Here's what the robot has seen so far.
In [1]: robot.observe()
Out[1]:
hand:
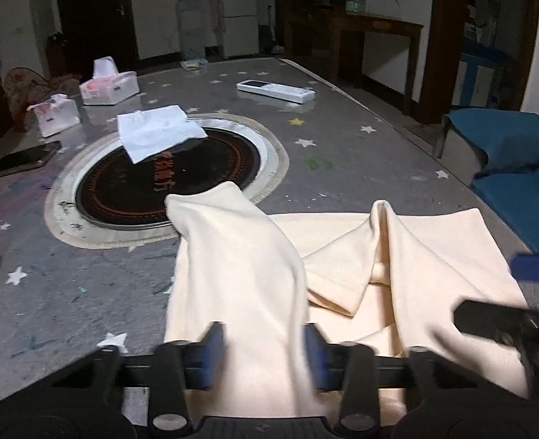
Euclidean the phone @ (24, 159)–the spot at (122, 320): 0.424 m
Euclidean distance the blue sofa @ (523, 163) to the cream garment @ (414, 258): 1.192 m
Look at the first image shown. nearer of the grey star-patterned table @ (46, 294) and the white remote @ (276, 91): the grey star-patterned table
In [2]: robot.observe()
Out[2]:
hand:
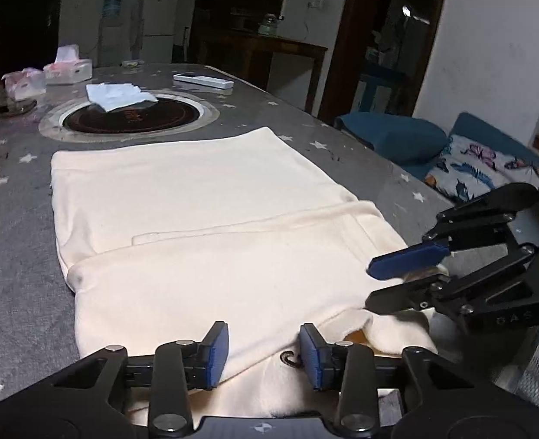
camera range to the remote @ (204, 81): 0.712 m
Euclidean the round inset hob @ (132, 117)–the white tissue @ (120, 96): 0.135 m
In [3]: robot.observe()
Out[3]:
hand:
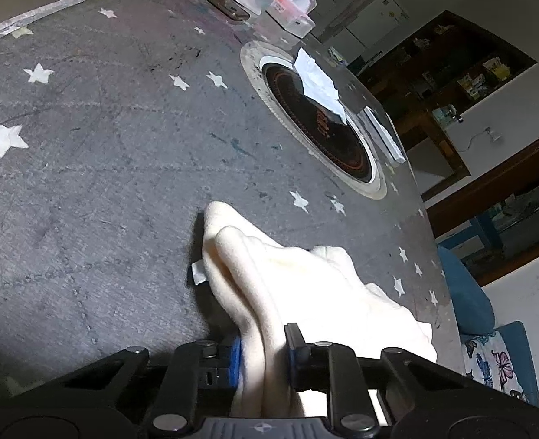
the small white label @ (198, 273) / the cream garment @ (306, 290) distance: 0.066 m
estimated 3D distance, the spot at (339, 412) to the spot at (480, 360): 1.617 m
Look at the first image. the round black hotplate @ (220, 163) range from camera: 0.381 m
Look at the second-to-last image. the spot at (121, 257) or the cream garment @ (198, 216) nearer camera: the spot at (121, 257)
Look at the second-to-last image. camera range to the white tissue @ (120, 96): 0.558 m
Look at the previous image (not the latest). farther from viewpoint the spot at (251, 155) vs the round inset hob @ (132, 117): the round inset hob @ (132, 117)
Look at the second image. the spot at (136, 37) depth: 3.683 m
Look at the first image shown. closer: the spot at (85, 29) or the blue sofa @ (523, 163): the blue sofa @ (523, 163)
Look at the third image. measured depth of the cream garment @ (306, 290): 0.188 m
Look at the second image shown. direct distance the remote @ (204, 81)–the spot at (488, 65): 1.650 m
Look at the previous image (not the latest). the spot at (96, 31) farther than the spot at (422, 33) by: 0.462 m
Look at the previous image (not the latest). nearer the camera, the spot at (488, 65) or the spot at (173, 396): the spot at (173, 396)
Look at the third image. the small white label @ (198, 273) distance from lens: 0.163 m
